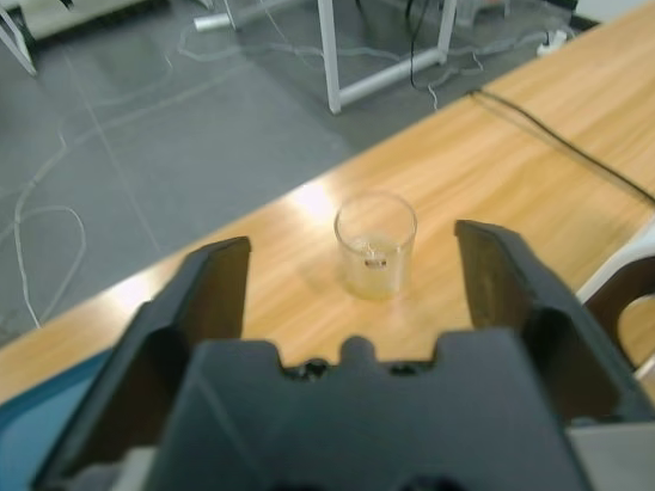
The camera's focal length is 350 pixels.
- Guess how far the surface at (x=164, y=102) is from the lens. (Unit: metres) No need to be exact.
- From where the picture was taken, the surface at (x=164, y=102) is about 2.2 m away.
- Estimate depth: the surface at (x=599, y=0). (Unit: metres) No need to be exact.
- The surface at (x=599, y=0) is at a depth of 2.1 m.
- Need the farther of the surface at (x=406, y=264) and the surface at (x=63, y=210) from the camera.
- Between the surface at (x=63, y=210) and the surface at (x=406, y=264), the one that lies farther from the camera is the surface at (x=63, y=210).
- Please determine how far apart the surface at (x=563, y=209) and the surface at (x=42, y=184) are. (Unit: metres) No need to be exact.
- The surface at (x=563, y=209) and the surface at (x=42, y=184) are 2.3 m apart.
